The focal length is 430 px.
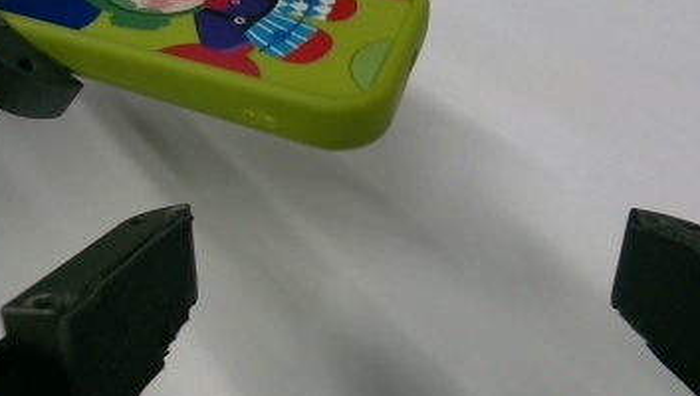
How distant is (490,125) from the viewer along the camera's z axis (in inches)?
8.02

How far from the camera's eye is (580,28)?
23.9cm

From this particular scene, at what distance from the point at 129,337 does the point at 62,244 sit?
0.151m

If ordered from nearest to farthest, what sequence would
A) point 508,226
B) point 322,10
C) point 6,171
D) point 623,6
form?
point 322,10
point 508,226
point 6,171
point 623,6

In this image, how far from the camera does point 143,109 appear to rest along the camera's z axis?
0.228 meters

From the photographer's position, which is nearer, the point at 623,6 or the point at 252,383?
the point at 252,383

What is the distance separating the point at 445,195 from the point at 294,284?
0.240 ft

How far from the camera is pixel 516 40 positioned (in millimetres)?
237

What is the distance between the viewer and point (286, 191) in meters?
0.192

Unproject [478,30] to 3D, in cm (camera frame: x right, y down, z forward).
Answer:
(7.5, -9.7, 24.5)

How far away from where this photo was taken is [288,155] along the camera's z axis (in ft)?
0.668

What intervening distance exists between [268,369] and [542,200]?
0.415 feet

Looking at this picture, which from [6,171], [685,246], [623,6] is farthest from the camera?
[623,6]

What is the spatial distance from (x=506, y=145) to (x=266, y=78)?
0.132 m

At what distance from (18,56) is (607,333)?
0.193 meters

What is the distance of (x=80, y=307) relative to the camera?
5.5 cm

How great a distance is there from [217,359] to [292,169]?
0.086 metres

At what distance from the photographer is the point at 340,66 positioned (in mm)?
107

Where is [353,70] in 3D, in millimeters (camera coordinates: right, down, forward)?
(1, -32, 106)

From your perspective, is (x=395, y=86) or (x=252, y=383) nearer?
(x=395, y=86)

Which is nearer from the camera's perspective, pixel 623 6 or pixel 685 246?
pixel 685 246

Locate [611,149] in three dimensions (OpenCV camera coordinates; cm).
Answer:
(11.9, -2.2, 19.1)

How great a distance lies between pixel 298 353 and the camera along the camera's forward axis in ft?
0.504
